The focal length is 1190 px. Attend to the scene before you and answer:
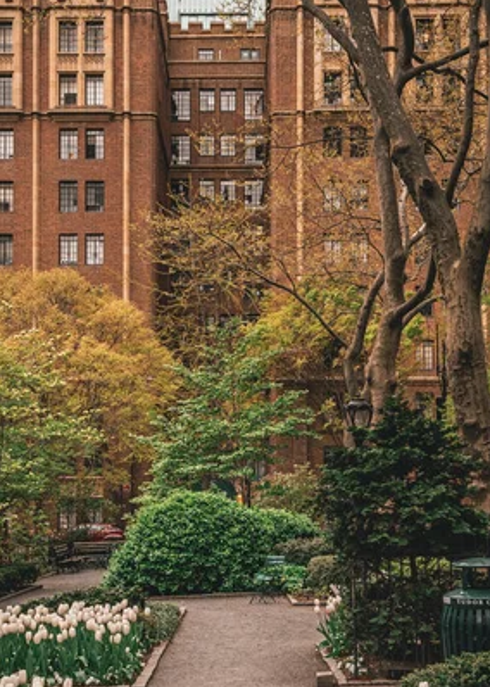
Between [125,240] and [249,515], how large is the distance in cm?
4163

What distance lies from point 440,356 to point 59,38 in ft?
102

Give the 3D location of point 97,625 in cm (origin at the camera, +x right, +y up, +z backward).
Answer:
(-166, -317, -1343)

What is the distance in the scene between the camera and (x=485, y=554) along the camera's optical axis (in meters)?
12.8

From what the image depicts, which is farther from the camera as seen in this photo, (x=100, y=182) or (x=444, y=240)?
(x=100, y=182)

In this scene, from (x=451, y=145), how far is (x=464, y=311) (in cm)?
1179

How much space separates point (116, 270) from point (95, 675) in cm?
5325

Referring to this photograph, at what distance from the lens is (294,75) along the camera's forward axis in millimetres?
66367

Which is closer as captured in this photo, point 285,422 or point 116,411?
point 285,422

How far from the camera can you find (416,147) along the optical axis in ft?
47.3

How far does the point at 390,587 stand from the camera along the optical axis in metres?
13.7

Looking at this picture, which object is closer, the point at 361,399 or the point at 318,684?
the point at 318,684

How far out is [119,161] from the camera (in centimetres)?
6690

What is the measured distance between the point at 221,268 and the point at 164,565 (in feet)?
20.7

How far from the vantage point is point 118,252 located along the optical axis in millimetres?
66088

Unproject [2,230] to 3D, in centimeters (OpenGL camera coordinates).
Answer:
(-1367, 637, -6652)

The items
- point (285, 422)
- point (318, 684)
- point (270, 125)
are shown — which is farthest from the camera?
point (285, 422)

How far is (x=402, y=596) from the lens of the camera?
43.9 ft

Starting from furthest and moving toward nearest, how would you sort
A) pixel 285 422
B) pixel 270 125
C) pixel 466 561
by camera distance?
pixel 285 422
pixel 270 125
pixel 466 561

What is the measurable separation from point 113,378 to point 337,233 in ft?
69.7

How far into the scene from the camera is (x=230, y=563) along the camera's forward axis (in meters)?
25.7

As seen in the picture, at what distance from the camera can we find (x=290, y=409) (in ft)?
145

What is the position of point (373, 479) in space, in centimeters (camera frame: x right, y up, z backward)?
(143, -151, -1332)
